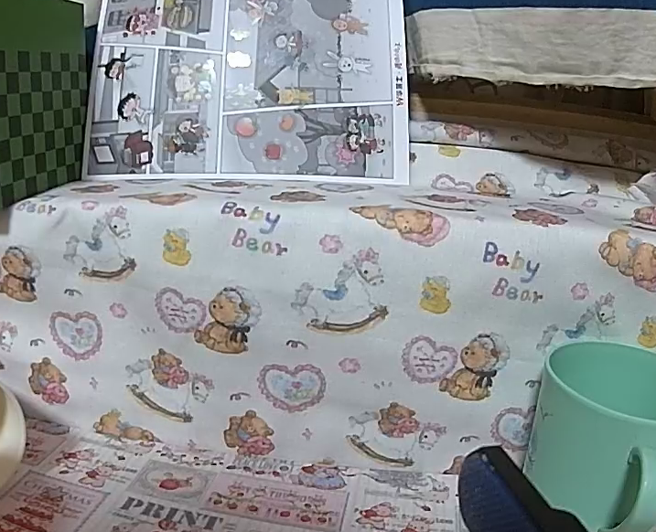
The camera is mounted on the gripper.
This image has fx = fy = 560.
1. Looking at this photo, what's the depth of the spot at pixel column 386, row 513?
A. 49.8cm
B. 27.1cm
B.
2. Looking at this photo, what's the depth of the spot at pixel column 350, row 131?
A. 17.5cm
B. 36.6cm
B.
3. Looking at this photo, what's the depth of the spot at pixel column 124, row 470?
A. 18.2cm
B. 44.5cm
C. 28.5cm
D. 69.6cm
C.
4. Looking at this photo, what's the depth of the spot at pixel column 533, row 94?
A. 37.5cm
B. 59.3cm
A.
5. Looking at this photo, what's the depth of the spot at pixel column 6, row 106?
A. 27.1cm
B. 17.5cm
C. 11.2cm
A.
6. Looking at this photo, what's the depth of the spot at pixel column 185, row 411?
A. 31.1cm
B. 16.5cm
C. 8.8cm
A.
